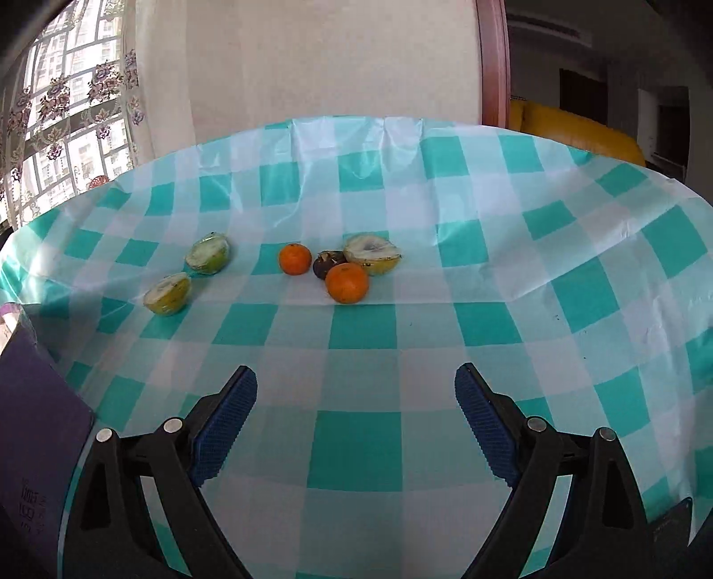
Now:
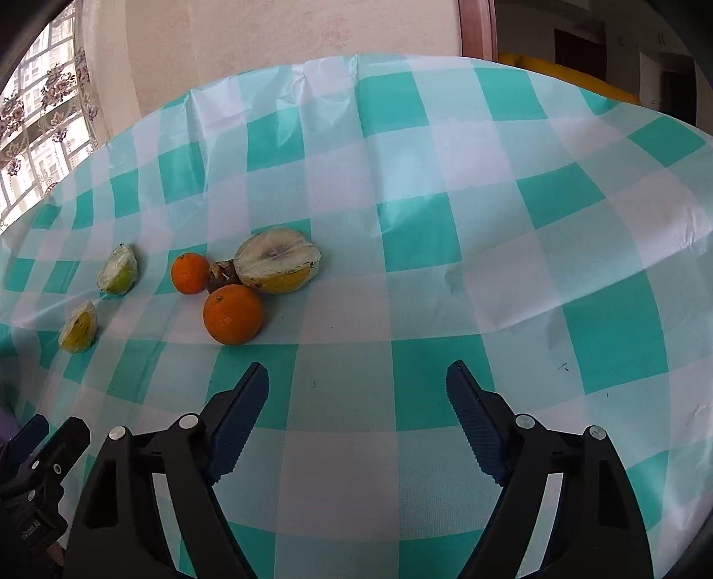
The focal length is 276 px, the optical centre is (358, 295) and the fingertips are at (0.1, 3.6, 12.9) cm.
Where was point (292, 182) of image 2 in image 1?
[373, 204]
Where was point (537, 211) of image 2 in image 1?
[535, 230]
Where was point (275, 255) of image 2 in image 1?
[373, 249]
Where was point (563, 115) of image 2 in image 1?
[554, 168]
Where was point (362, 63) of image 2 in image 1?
[426, 126]
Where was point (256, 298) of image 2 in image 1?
[365, 274]
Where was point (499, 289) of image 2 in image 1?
[513, 275]
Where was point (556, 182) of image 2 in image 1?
[547, 213]
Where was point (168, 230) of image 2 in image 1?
[260, 228]
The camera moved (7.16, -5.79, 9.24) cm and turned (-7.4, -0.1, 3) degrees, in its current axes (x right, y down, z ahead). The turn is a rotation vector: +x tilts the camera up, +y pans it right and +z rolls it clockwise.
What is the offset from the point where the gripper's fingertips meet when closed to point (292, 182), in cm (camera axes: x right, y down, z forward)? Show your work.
Match in image 1: (373, 204)
Lens distortion: too large to triangulate
Depth by eye ≈ 22.2 cm
Right of the camera ≈ -5.8 cm
Down from the camera ≈ -9.8 cm
Offset = (right, down, depth) - fingertips = (-5.8, -9.8, 22.2) - (0.1, 3.6, 12.9) = (-5.9, -13.4, 9.3) cm
Between the fingers? no
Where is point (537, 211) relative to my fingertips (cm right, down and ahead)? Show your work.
Match in image 1: (535, 230)
Lens distortion: too large to triangulate
Depth by eye ≈ 15.3 cm
Right of the camera ≈ 12.2 cm
Down from the camera ≈ -5.7 cm
Offset = (right, down, depth) - fingertips = (12.2, -5.7, 15.3) - (0.1, 3.6, 12.9) = (12.1, -9.3, 2.4) cm
Between the fingers? no
